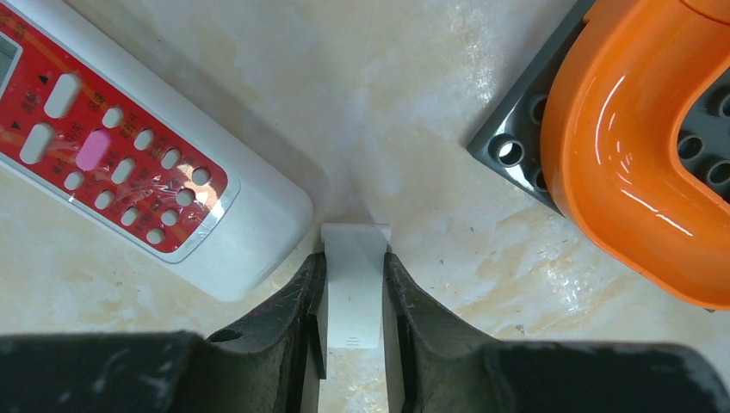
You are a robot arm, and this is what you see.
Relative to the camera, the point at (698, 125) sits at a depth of 11.6 cm.
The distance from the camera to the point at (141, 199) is 12.0 cm.
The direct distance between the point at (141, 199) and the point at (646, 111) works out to 15.0 cm.
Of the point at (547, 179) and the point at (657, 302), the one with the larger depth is the point at (657, 302).
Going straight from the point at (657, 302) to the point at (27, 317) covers 27.7 cm.
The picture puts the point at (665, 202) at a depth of 10.9 cm.
